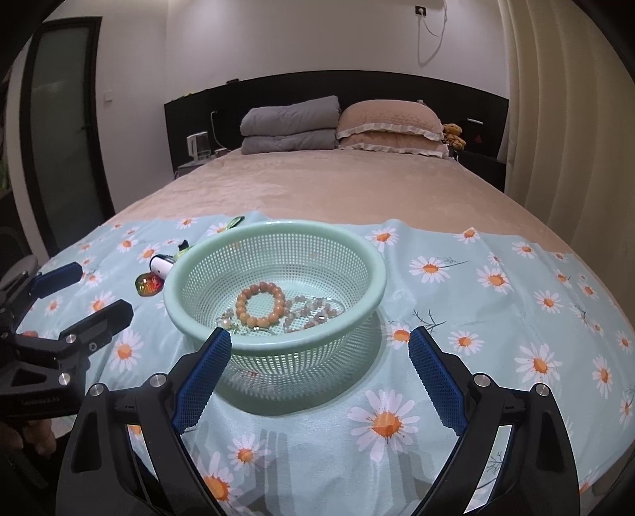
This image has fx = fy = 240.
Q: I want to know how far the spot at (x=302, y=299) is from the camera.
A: 11.6 in.
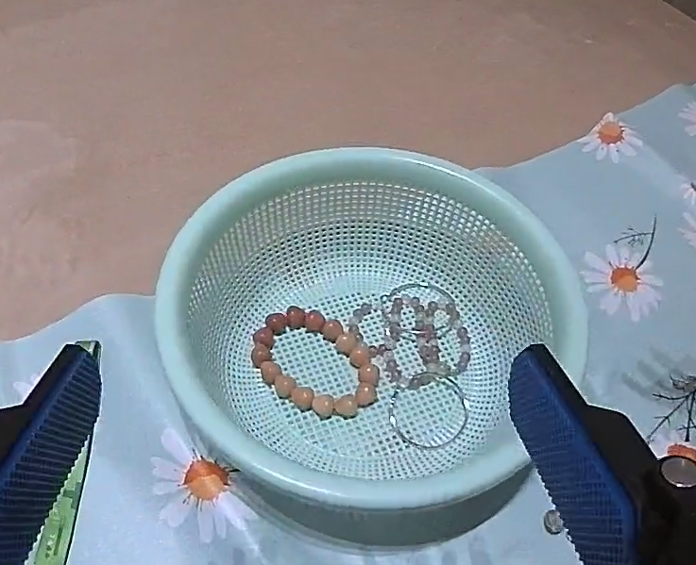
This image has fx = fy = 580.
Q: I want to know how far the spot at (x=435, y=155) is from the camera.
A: 17.4 in.
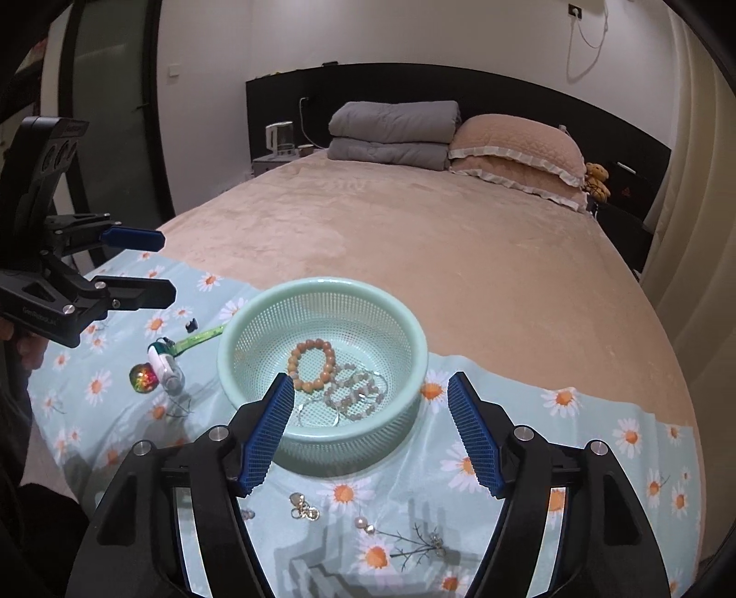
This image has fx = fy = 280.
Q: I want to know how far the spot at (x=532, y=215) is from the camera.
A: 31.8 in.
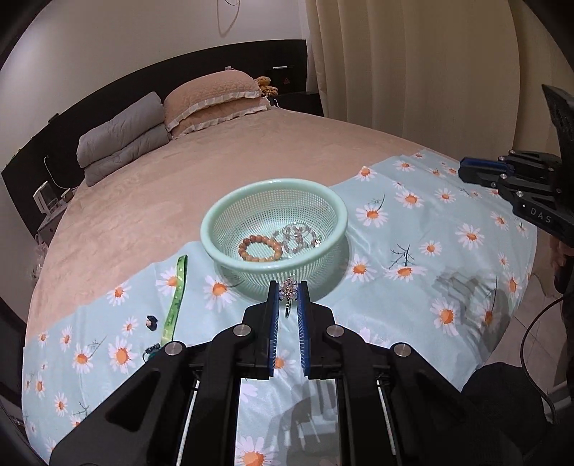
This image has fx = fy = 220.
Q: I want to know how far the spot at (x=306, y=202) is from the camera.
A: 15.1 in.
